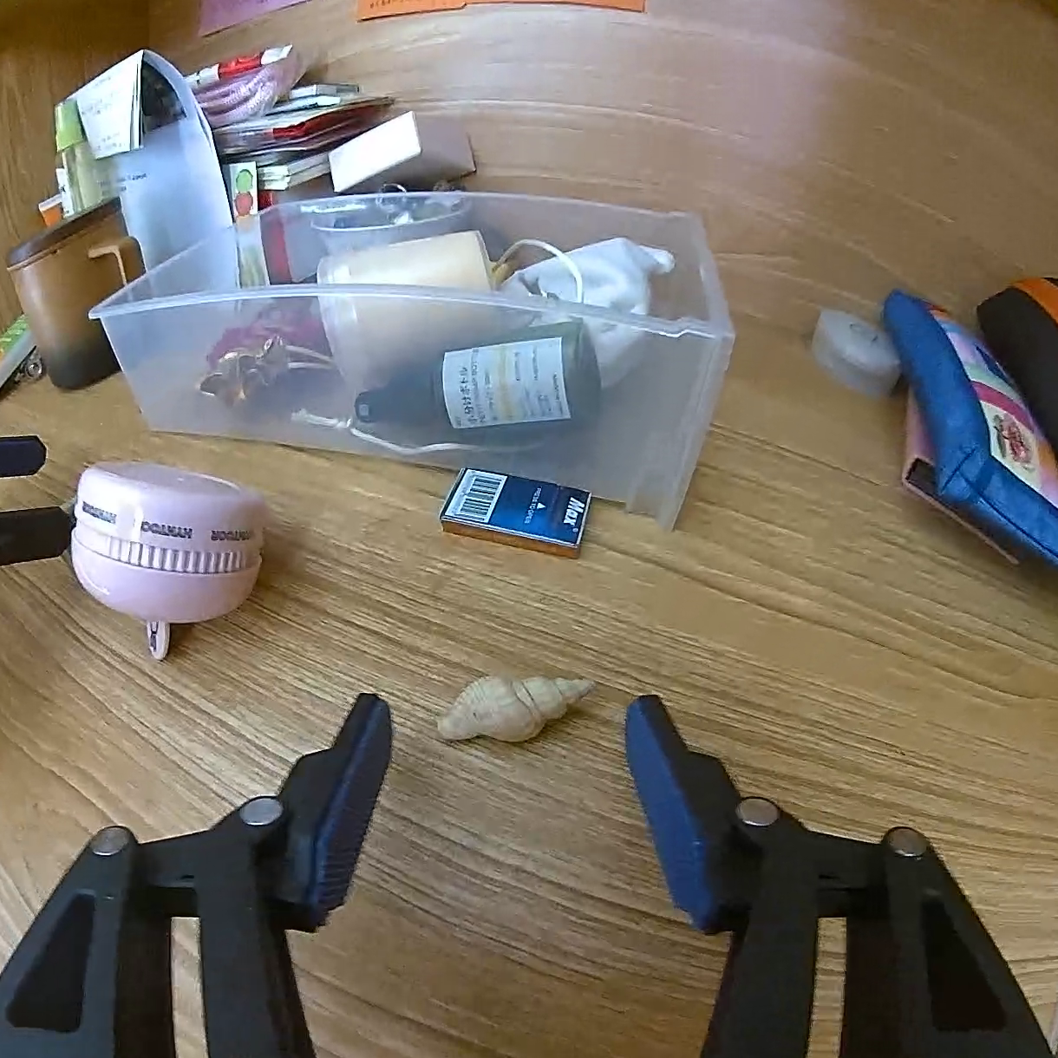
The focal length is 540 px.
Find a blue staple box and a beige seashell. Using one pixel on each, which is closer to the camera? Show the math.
Blue staple box: pixel (514, 523), depth ≈ 17.6 cm
Beige seashell: pixel (514, 708), depth ≈ 12.9 cm
Compare the depths: 12.9 < 17.6
Closer to the camera: beige seashell
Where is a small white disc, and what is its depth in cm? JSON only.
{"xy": [852, 348], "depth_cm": 25.2}
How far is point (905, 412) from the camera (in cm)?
25.4
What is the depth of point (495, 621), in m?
0.160
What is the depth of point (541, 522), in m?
0.176
